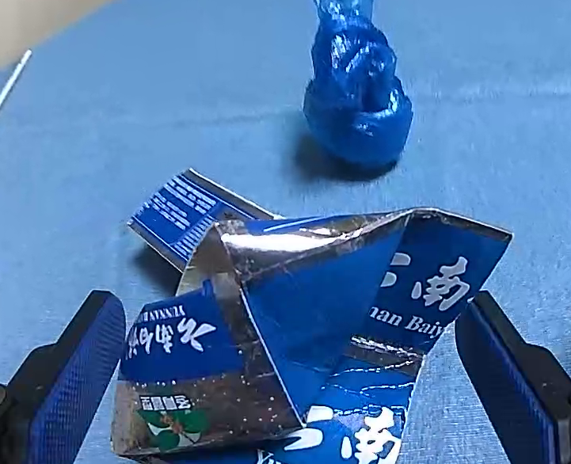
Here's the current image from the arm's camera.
### What is the depth value of the blue tablecloth at (565, 116)? Report lengths in mm.
311 millimetres

### What distance is the spot at (317, 435) from the camera at? Report lengths in mm.
112 millimetres

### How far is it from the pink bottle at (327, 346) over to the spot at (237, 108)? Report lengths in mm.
no pink bottle in this image

